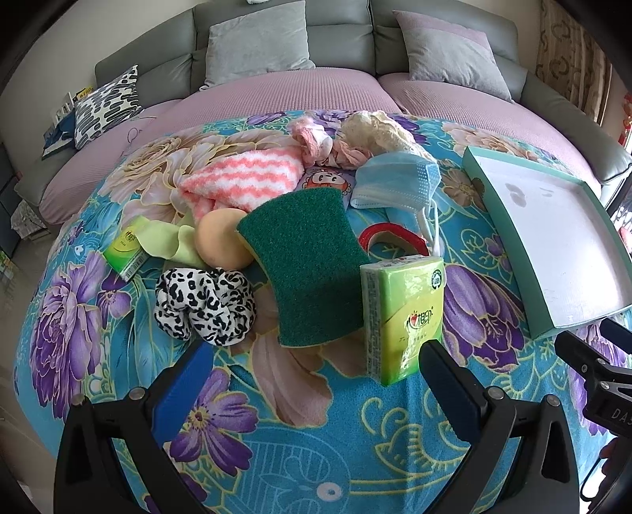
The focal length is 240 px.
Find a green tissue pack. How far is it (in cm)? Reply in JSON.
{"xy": [402, 291], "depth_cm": 11.0}
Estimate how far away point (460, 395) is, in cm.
6.7
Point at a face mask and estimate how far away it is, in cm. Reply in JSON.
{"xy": [400, 182], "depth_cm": 17.1}
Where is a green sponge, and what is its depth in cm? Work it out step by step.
Position in the image: (299, 236)
Edges: (270, 282), (360, 247)
Size in the image = √((360 − 270)² + (282 − 247)²) = 97 px
Actual size ≈ 5.9 cm
Distance from the camera = focal length × actual size / size in the image = 240 × 5.9 / 97 = 14.6 cm
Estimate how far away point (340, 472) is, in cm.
10.6
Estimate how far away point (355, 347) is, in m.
0.150
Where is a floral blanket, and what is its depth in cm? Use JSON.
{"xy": [284, 429], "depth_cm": 12.3}
